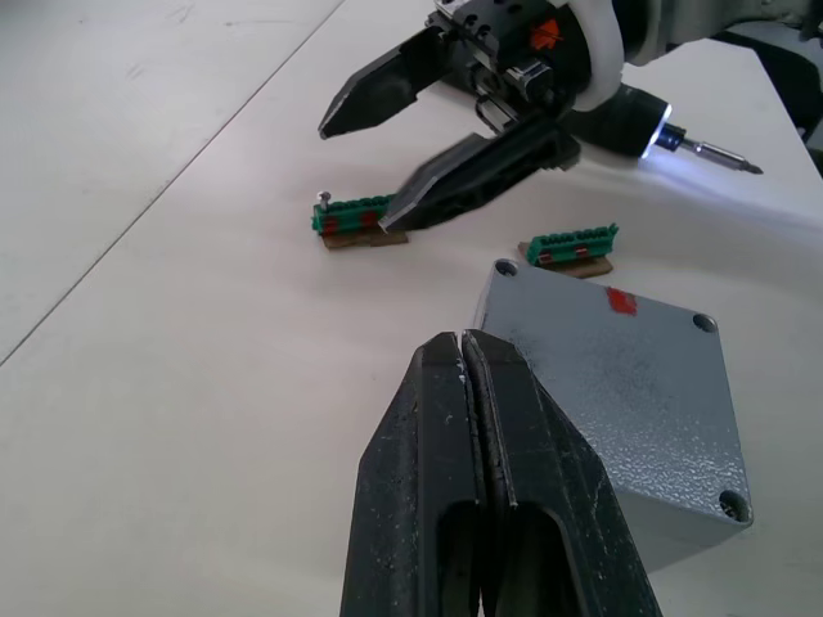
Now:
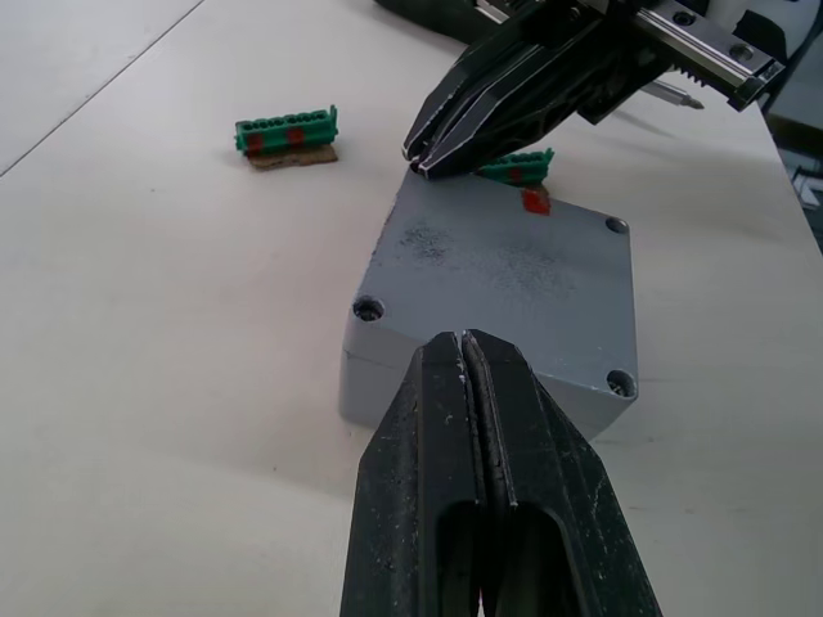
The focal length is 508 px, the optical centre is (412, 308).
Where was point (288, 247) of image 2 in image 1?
[368, 334]
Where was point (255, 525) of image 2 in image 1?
out of view
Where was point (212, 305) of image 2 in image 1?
[300, 398]
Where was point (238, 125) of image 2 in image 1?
[315, 208]
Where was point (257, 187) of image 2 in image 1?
[333, 268]
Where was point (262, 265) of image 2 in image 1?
[345, 354]
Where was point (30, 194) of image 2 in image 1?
[121, 282]
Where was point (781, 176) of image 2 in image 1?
out of view
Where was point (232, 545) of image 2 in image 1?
out of view
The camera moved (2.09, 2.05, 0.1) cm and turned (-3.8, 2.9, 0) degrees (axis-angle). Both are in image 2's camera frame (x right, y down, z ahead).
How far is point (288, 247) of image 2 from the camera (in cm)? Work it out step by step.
Match in image 1: (368, 334)
Lens distortion: small
Corrected for the turn = (368, 334) rotated by (3.8, -2.9, 0) degrees = (342, 300)
Shift in x = 342 - 288 = 54 px
Pixels from centre = 342 - 412 = -70 px
Depth = (focal length * move right - pixels from centre * move ahead) / shift = (508 * 2.09 - (-70) * 0.1) / 54 = (1061.72 - (-7)) / 54 = 1068.72 / 54 = 19.8 cm
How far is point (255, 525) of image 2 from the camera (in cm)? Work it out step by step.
Match in image 1: out of view, so can't triangulate
Estimated depth: about 13.2 cm
